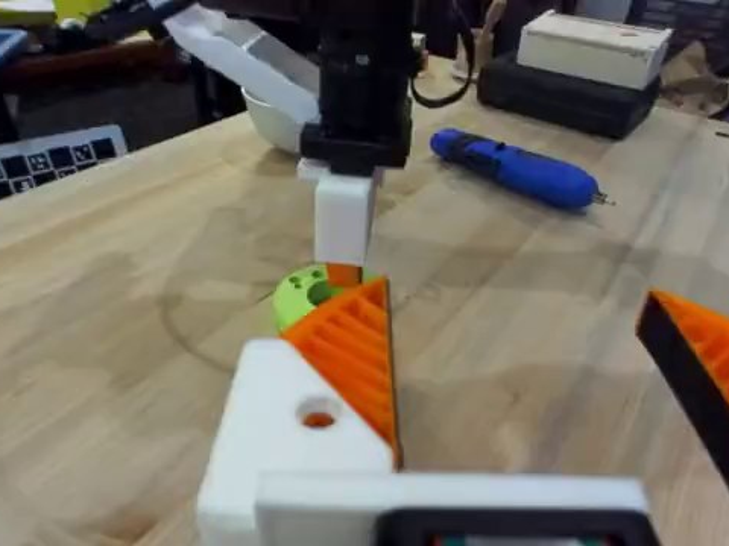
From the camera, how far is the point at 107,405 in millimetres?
363

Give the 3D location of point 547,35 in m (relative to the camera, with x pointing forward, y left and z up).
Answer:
(0.785, -0.262, 0.340)

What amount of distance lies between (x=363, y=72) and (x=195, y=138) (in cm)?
46.4

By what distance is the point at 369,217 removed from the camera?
1.201 feet

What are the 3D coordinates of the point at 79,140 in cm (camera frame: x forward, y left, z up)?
(145.9, 73.1, 34.1)

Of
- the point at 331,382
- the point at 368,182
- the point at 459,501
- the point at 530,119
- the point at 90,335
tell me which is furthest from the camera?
the point at 530,119

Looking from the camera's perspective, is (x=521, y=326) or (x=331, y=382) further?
(x=521, y=326)

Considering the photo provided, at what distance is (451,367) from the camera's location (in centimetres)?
39.6

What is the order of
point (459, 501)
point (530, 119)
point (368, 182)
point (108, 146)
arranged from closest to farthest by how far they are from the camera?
point (459, 501), point (368, 182), point (530, 119), point (108, 146)

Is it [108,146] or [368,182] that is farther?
[108,146]

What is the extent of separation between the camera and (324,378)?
5.73 inches

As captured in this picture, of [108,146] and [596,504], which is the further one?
[108,146]

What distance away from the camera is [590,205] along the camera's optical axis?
0.60 m

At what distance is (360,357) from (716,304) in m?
0.43

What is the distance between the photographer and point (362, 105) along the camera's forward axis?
1.046 ft

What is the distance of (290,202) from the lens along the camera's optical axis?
0.58m

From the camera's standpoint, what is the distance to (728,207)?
23.90 inches

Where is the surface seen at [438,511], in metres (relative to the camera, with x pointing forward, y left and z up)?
(0.101, -0.014, -0.044)

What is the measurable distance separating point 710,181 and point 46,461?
2.372ft

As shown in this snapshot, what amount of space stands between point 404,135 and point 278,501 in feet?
0.89

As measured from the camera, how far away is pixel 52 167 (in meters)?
1.44

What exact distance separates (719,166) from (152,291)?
0.69m

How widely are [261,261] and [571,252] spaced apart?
0.956 feet
